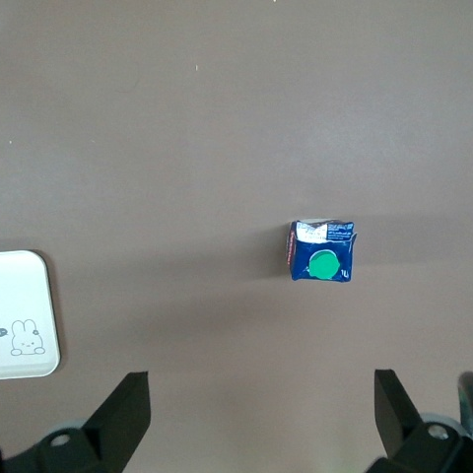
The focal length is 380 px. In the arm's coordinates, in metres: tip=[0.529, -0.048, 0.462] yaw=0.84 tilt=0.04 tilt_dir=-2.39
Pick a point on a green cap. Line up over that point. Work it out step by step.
Green cap: pixel (322, 263)
Going straight down, the gripper lands at: (289, 243)
Offset right in the image ≈ 0.042 m
Offset up in the image ≈ 0.001 m
Image right, in the arm's axes = (cos(yaw), sin(yaw)) = (cos(0.84), sin(0.84)) = (0.667, 0.745)
Image up, in the arm's axes = (-sin(yaw), cos(yaw)) = (-0.745, 0.667)
Move = offset right × image right + offset up × image up = 0.042 × (0.667, 0.745) + 0.001 × (-0.745, 0.667) = (0.027, 0.032) m
Target = tip + move = (0.529, -0.048) + (0.027, 0.032) = (0.556, -0.016) m
Distance to move = √(0.027² + 0.032²) = 0.042 m
Lined up before the move (within 0.02 m)? 0.042 ≥ 0.02, so no
